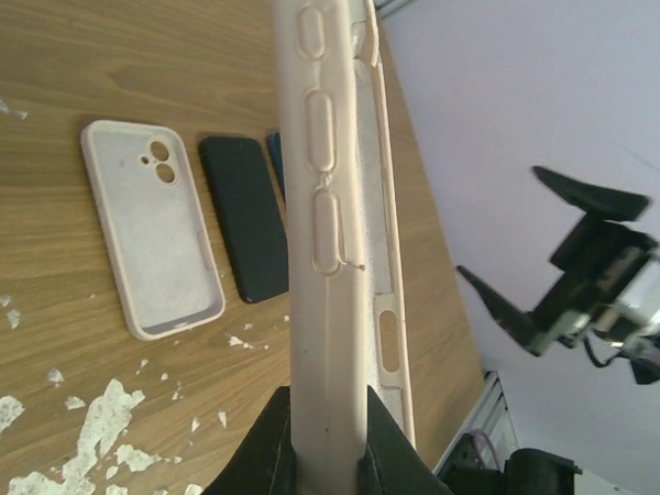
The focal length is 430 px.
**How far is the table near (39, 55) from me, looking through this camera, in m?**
0.272 m.

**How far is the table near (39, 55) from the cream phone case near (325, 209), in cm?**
30.5 cm.

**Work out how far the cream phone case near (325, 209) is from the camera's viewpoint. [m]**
0.061 m.

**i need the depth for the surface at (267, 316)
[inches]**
14.9 in.

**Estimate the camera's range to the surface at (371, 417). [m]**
0.075 m.

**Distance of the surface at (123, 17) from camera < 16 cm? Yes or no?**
No.

